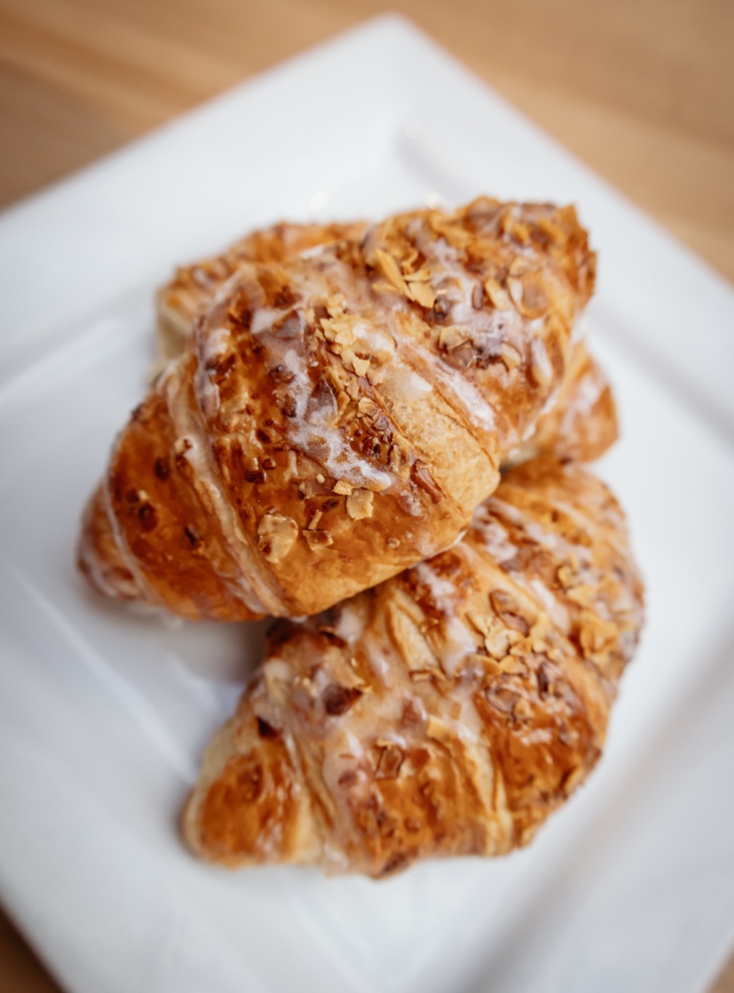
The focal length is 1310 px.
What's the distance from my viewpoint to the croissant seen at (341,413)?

27.3 cm

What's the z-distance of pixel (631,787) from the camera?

34.6 cm

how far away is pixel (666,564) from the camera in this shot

37.4 cm

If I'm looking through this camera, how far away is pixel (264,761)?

30.8 cm

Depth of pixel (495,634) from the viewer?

29.8 cm

